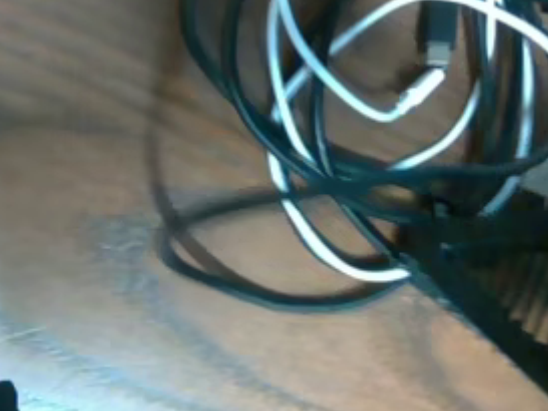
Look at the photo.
which is deeper point (382, 109) or point (85, 99)
=> point (382, 109)
Let me know the depth of point (143, 389).
=> around 8.4in
Give me the range from the camera to point (364, 203).
=> around 9.2in
Is point (534, 125) more remote from the camera than point (105, 319)? (yes/no)
=> yes
Give the 3D distance separating point (382, 109) and point (143, 389).
=> around 5.0in
Please compute the straight-line distance between point (364, 203) and point (534, 125).
=> around 3.3in
Has point (378, 395) got more than 20in of space between it and the camera? (yes/no)
=> no
